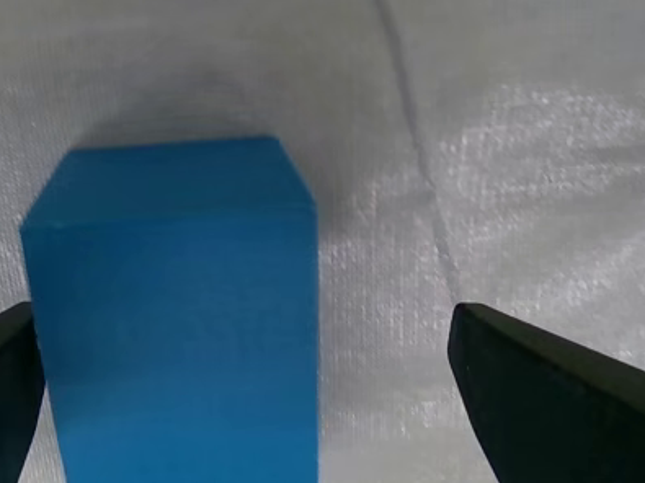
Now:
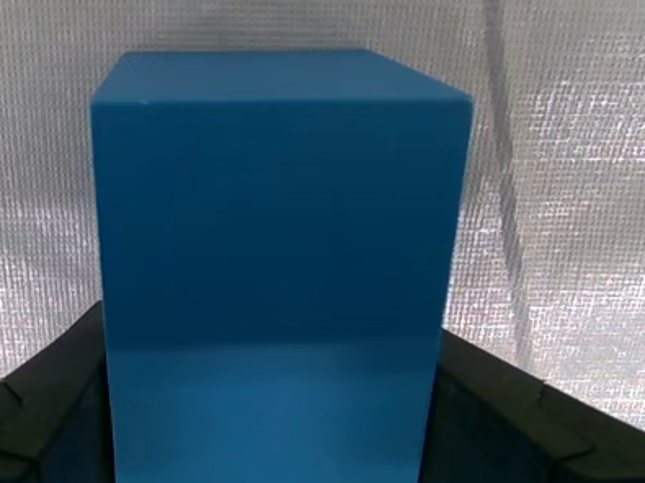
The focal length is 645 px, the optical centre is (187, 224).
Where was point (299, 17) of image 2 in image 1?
[239, 99]
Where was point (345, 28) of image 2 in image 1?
[279, 105]
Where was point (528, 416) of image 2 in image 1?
on the gripper
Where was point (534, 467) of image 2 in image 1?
on the gripper
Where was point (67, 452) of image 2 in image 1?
on the gripper
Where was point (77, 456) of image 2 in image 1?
on the gripper
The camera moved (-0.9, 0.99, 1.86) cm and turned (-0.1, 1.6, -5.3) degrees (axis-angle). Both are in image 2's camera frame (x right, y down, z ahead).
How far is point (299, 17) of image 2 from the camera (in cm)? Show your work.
Match in image 1: (239, 99)
Lens distortion: small
Corrected for the turn = (239, 99) rotated by (0.1, -1.6, 5.3) degrees = (232, 103)
Shift in y = 103 − 17 = 86 px
Pixels from centre = 103 − 224 = -121 px
Depth = (focal length × move down − pixels from centre × move ahead) ÷ shift = (645 × 0.99 − (-121) × 1.86) ÷ 86 = (638.55 − (-225.06)) ÷ 86 = 863.61 ÷ 86 = 10.0 cm
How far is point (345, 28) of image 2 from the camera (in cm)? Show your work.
Match in image 1: (279, 105)
Lens distortion: small
Corrected for the turn = (279, 105) rotated by (0.1, -1.6, 5.3) degrees = (271, 112)
Shift in y = 112 − 28 = 84 px
Pixels from centre = 112 − 224 = -112 px
Depth = (focal length × move down − pixels from centre × move ahead) ÷ shift = (645 × 0.99 − (-112) × 1.86) ÷ 84 = (638.55 − (-208.32)) ÷ 84 = 846.87 ÷ 84 = 10.1 cm
